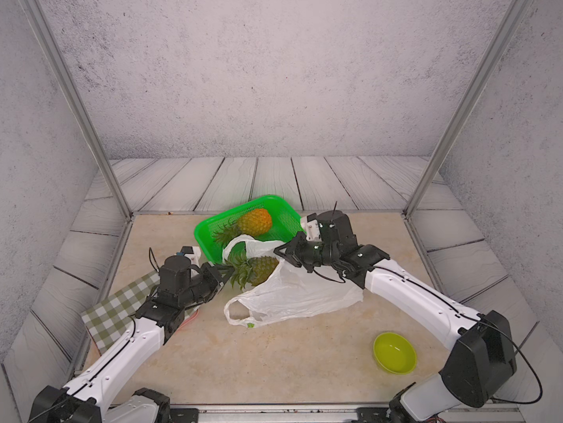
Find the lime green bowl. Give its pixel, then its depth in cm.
(394, 353), 85.4 cm
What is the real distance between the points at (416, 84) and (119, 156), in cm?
99.9
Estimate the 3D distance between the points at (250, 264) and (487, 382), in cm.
53.5
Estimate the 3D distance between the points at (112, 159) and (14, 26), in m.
0.44
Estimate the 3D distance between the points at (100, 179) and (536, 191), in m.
1.29
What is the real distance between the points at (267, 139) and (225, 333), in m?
0.65
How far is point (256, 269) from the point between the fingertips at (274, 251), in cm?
7.4
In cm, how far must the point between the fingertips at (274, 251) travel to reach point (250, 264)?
7.7
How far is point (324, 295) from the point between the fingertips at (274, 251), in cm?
18.4
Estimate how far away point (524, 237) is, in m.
0.75
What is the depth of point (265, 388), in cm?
81.2
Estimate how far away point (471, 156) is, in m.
0.92
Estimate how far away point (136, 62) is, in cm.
84.1
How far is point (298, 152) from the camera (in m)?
1.07
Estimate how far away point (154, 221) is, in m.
1.23
